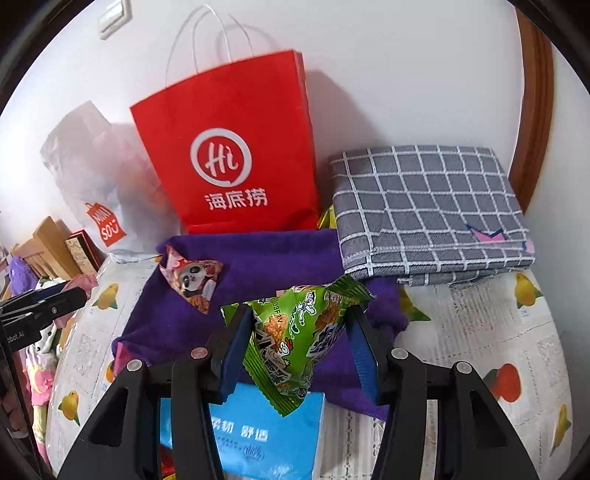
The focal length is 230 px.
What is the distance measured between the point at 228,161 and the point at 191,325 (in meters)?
0.218

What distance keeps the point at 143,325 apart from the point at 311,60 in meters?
0.457

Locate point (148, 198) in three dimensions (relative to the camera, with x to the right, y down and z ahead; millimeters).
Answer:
(-253, -88, 311)

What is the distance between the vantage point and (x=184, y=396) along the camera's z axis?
2.04 inches

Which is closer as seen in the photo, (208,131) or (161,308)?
(208,131)

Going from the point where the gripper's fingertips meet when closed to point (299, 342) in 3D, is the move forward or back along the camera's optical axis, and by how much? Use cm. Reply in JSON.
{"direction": "back", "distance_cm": 3.8}

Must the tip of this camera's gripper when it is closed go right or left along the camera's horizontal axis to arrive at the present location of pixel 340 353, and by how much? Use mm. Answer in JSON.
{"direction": "right", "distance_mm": 42}

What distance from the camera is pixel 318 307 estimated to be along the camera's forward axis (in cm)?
9.0

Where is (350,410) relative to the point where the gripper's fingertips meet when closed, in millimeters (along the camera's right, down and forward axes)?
(49, 119, 49)

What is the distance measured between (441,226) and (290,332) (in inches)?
10.58

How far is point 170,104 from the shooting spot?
199mm

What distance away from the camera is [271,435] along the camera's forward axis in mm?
127

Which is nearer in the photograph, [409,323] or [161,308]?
[409,323]

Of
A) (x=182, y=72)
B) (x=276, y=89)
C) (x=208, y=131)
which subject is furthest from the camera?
(x=182, y=72)

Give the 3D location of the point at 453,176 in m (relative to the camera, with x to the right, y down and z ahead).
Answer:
(0.256, -0.125, 0.301)

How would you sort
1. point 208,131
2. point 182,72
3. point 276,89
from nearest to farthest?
1. point 276,89
2. point 208,131
3. point 182,72

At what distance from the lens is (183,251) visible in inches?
13.61

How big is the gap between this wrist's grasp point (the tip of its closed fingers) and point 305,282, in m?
0.164

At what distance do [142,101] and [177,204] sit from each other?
0.173m

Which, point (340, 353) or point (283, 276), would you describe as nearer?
point (340, 353)

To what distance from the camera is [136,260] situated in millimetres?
381

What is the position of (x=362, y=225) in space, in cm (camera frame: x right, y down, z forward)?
(7.8, -3.3, 27.3)

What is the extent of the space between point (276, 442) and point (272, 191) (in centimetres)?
27.6

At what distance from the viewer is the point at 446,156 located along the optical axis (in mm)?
307

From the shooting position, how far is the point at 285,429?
0.429 feet

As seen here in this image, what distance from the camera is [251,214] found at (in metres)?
0.321

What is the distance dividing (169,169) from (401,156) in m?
0.360
